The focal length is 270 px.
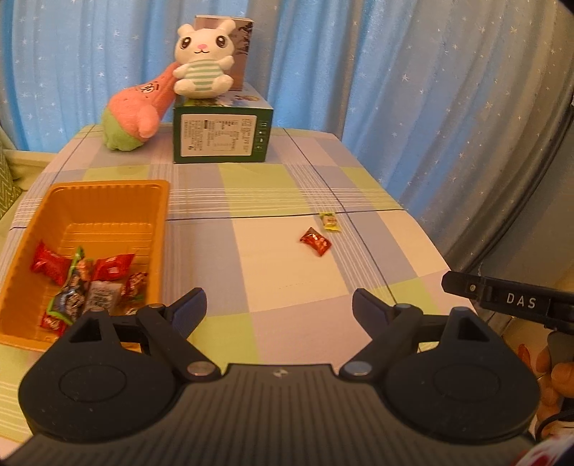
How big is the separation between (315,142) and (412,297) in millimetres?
517

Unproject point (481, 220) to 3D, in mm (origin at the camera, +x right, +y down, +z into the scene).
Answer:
(1044, -33, 1098)

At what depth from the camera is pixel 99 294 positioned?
258 mm

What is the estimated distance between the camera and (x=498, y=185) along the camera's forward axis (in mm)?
950

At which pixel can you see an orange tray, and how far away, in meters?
(108,201), 0.352 meters

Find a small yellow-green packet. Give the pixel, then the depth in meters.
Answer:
(329, 221), 0.471 meters

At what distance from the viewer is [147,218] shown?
0.39 metres

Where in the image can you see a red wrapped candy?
[316,241]

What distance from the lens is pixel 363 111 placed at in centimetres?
84.6

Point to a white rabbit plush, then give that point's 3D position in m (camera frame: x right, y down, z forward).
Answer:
(203,61), at (-0.151, -0.325, 0.439)

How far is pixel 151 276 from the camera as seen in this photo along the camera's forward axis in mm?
254

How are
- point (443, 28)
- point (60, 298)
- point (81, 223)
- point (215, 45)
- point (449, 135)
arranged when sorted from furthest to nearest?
point (449, 135) > point (443, 28) > point (215, 45) > point (81, 223) > point (60, 298)

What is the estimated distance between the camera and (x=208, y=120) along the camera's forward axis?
0.49 m

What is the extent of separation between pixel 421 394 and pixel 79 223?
475mm

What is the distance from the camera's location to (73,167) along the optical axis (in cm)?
45.0

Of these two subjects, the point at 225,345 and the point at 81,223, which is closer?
the point at 225,345

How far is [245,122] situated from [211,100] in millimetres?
86

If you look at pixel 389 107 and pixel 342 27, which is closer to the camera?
pixel 342 27

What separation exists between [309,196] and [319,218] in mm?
63

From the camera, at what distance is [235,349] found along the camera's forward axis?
28.0 centimetres

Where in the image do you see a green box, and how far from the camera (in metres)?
(222, 134), 0.517 metres

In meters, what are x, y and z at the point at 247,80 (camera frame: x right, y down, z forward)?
(-0.095, -0.427, 0.698)
